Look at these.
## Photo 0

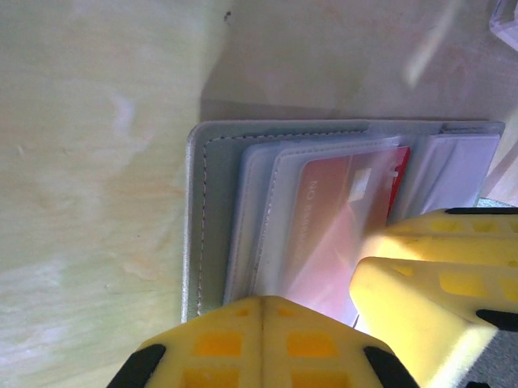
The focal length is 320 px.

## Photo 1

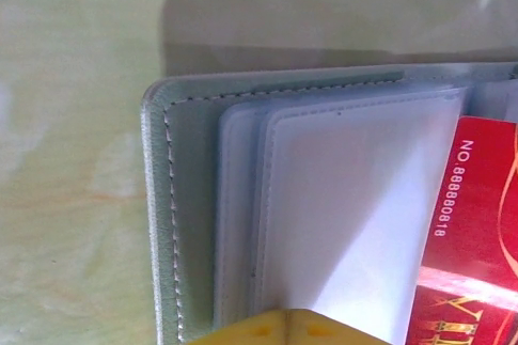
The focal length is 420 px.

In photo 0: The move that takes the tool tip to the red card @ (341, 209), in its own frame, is 1 in right, 1 in up and 1 in forward.
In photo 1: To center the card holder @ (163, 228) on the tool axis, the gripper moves 1 in left and 1 in up.
